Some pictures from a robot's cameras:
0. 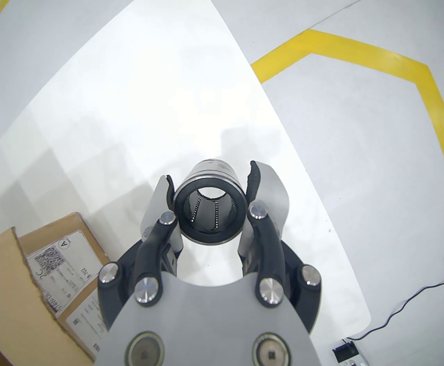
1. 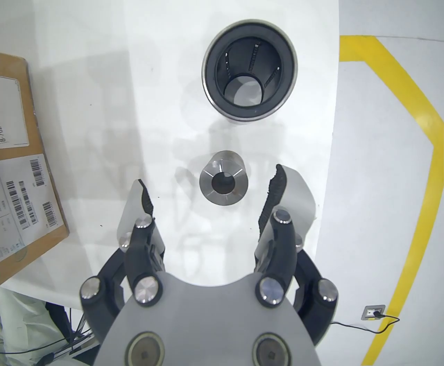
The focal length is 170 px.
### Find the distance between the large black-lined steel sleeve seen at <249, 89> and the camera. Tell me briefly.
About 0.149 metres from the camera.

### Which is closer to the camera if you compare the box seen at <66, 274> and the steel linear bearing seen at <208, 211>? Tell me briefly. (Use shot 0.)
The steel linear bearing is closest.

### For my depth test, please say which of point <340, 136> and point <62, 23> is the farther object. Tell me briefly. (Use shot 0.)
Point <62, 23> is the farther one.

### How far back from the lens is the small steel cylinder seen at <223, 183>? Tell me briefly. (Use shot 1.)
The camera is 0.124 metres from the small steel cylinder seen at <223, 183>.

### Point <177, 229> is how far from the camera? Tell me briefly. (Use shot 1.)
The camera is 0.205 metres from point <177, 229>.

